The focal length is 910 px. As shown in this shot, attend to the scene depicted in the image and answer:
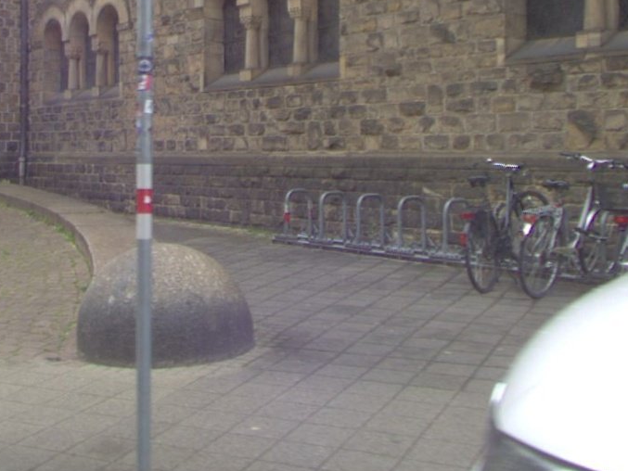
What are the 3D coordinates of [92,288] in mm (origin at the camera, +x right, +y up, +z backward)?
(-1845, -443, -7526)

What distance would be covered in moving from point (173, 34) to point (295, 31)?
108 inches

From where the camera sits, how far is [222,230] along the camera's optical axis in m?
13.4

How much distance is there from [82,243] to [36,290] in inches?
81.3

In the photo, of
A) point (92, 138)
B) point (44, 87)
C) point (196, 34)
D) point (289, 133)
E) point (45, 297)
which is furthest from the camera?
point (44, 87)

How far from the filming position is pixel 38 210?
44.5 ft

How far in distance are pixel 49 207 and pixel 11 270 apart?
3.91 metres

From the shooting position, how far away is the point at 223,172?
1371 centimetres

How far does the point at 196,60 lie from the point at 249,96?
4.68 ft

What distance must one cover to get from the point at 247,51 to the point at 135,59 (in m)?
2.12

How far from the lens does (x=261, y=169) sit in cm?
1314

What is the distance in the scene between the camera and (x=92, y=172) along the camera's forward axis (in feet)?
53.9

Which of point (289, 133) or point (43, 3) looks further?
point (43, 3)

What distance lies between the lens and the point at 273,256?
431 inches

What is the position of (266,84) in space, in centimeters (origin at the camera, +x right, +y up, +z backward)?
(-67, 209, -1313)

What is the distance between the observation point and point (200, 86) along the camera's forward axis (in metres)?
14.2

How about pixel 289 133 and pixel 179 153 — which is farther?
pixel 179 153

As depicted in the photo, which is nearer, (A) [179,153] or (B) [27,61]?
(A) [179,153]

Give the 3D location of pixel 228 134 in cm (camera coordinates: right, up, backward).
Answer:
(-129, 146, -1384)

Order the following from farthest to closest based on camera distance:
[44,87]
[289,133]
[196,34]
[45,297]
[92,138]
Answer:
1. [44,87]
2. [92,138]
3. [196,34]
4. [289,133]
5. [45,297]

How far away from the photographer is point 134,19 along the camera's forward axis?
15.3 metres

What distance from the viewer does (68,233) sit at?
1172cm

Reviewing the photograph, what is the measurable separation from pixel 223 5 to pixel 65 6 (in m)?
4.41
